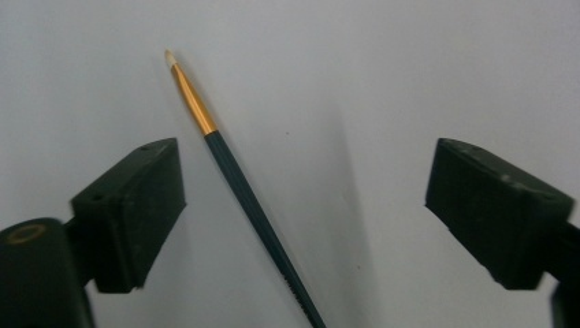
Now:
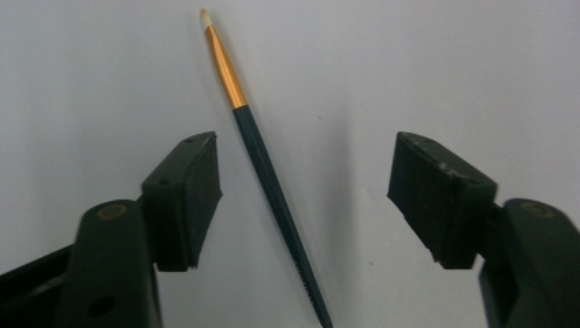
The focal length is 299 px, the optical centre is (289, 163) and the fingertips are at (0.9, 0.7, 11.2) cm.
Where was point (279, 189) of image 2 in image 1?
[257, 205]
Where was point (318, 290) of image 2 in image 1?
[312, 306]
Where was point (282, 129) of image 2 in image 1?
[254, 148]
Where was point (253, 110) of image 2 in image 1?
[224, 134]
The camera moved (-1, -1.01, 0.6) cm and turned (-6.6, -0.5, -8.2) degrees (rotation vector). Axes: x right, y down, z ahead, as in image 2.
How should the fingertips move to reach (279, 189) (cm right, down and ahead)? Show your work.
Match in image 1: (257, 205)
Lens distortion: small
Without the rotation = (257, 205) rotated by (6.6, 0.5, 8.2) degrees = (257, 166)
Disparity in y = 166 - 189 = -23 px
Pixels from centre = 166 - 163 = 3 px
Depth = (focal length · move down - pixels from centre · move ahead) / disparity = (299 · (-1.01) - 3 · 0.6) / (-23) = (-301.99 - 1.8) / (-23) = -303.79 / (-23) = 13.2 cm
Right of the camera = (x - centre x) · depth / focal length = (279 - 289) · 13.2 / 299 = -0.4 cm
Down from the camera = (y - centre y) · depth / focal length = (189 - 163) · 13.2 / 299 = 1.1 cm
From the fingertips = (right, down, depth) - fingertips = (-0.4, 1.1, 13.2) - (0.9, 0.7, 11.2) = (-1.3, 0.4, 2.0) cm
If I closed now, would that point be between the fingertips? no
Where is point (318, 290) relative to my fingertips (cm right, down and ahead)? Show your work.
Match in image 1: (312, 306)
Lens distortion: small
Without the rotation = (312, 306) rotated by (6.6, 0.5, 8.2) degrees = (296, 268)
Disparity in x = 296 - 318 = -22 px
Pixels from centre = 296 - 289 = 7 px
Depth = (focal length · move right - pixels from centre · move ahead) / disparity = (299 · (-1) - 7 · 0.6) / (-22) = (-299 - 4.2) / (-22) = -303.2 / (-22) = 13.8 cm
Right of the camera = (x - centre x) · depth / focal length = (318 - 289) · 13.8 / 299 = 1.3 cm
Down from the camera = (y - centre y) · depth / focal length = (290 - 163) · 13.8 / 299 = 5.9 cm
From the fingertips = (right, down, depth) - fingertips = (1.3, 5.9, 13.8) - (0.9, 0.7, 11.2) = (0.4, 5.2, 2.6) cm
If I closed now, would that point be between the fingertips? no
